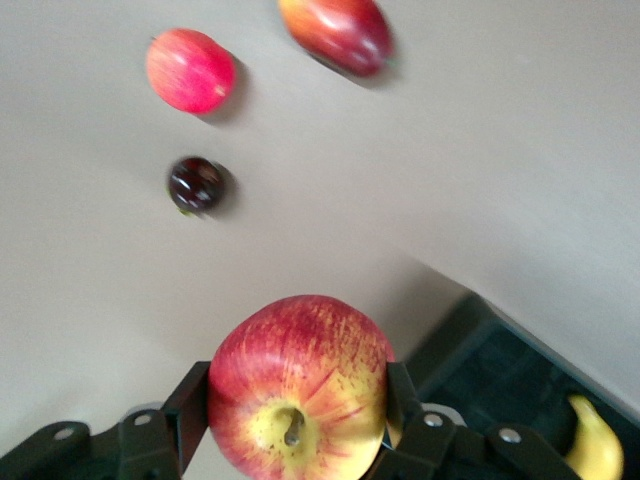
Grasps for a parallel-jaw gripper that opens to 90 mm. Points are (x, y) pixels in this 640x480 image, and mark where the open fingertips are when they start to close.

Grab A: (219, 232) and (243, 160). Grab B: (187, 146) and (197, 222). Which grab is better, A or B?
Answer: B

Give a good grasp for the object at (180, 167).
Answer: [[193, 147], [210, 220]]

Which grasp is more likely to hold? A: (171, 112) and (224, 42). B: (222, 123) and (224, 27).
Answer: A

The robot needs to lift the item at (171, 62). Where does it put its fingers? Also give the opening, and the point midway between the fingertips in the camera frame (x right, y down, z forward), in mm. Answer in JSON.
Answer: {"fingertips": [[181, 118], [207, 26]], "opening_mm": 90, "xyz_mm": [-126, -166, 375]}

